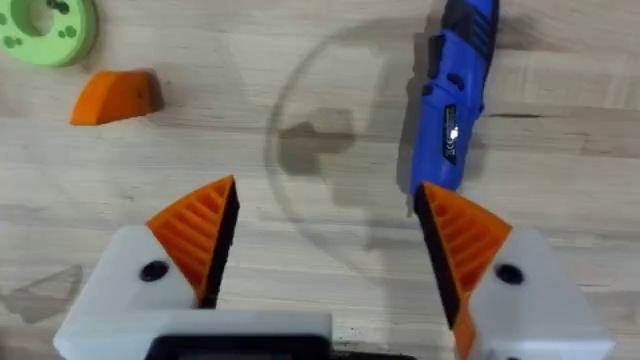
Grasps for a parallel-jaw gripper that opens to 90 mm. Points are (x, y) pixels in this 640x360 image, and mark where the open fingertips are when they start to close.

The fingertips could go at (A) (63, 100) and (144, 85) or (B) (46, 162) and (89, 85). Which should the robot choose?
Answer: A

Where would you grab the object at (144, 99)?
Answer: [[101, 56], [108, 141]]

